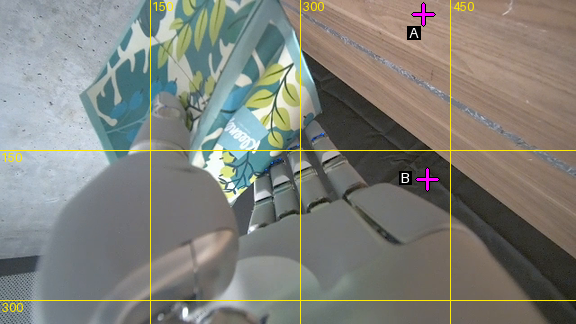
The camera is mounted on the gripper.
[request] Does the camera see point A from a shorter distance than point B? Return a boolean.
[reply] true
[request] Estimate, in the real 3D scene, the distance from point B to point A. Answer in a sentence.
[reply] In the real scene, point B and point A are separated by 414 millimeters, point to point.
